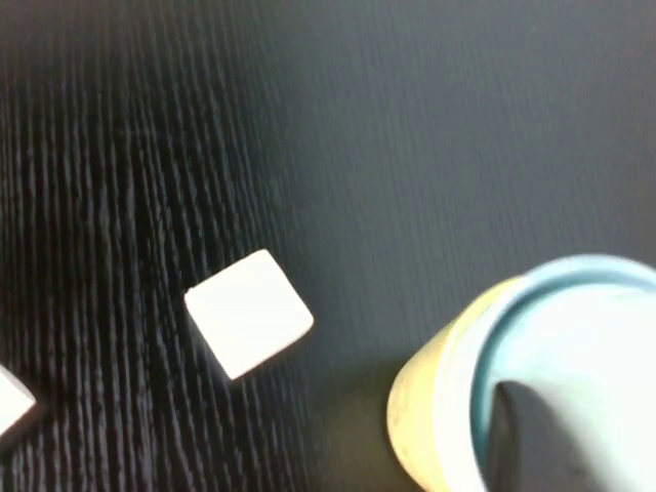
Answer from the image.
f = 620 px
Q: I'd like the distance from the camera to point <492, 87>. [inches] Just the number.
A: 13.3
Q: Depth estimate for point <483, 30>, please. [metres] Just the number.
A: 0.348
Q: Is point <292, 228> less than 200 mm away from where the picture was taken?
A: No.
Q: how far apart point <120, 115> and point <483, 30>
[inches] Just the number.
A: 8.0
